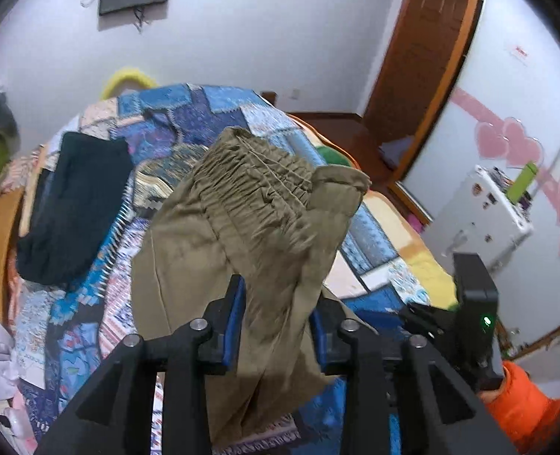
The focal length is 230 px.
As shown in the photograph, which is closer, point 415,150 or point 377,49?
point 415,150

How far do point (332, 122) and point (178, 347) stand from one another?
2.29 meters

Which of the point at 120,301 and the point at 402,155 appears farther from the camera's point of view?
the point at 402,155

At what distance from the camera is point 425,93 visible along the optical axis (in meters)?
1.40

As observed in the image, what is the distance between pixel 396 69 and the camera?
5.004 feet

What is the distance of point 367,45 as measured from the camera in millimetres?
1481

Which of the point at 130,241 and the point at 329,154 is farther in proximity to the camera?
the point at 329,154

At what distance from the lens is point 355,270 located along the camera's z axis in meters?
0.33

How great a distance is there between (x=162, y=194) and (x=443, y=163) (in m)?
1.36

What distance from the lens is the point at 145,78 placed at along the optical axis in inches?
38.22

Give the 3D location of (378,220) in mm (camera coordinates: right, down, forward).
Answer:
(173, -12, 377)

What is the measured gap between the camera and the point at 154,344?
0.07m

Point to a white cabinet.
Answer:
(487, 215)

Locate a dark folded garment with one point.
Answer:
(71, 208)

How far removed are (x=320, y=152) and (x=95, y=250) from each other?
1.644 ft

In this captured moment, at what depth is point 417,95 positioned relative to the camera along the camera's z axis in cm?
146.9

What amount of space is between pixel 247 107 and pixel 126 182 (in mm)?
408

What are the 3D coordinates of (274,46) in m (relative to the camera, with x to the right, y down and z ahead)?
(-0.029, -1.262, 1.229)

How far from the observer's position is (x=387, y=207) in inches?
15.80
